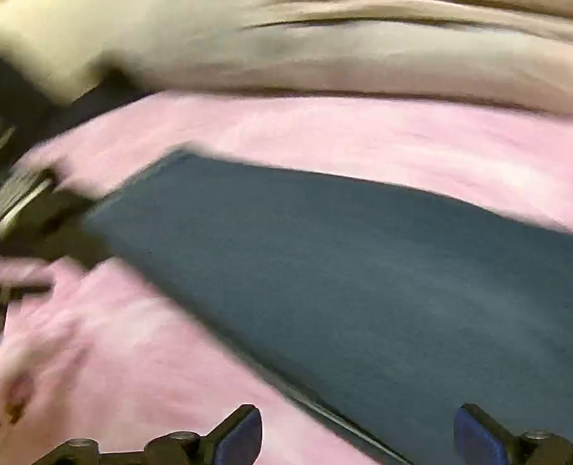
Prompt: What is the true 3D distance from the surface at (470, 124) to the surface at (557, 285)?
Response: 20.6 centimeters.

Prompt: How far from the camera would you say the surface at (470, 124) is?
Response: 41.1 centimeters.

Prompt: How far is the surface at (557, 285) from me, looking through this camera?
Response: 26.0 centimeters.

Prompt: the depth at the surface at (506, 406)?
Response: 21.6 centimeters.

